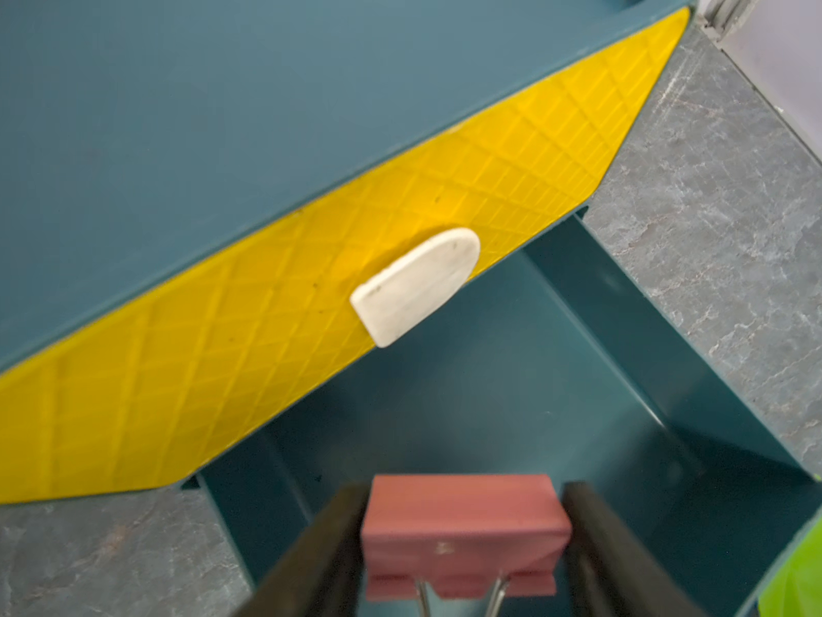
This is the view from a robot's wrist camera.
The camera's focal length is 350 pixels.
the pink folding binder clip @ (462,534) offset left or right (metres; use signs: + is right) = +0.001
